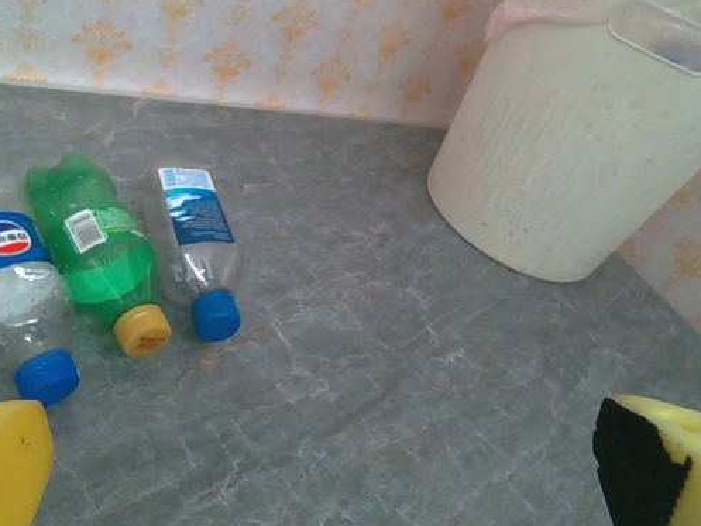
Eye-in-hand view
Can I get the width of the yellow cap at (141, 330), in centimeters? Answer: About 2.9 centimeters
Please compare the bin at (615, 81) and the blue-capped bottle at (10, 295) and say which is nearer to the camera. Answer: The blue-capped bottle
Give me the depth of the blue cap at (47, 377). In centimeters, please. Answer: About 29.3 centimeters
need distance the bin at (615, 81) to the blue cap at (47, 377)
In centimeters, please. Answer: About 46.5 centimeters
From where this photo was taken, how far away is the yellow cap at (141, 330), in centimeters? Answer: About 32.2 centimeters
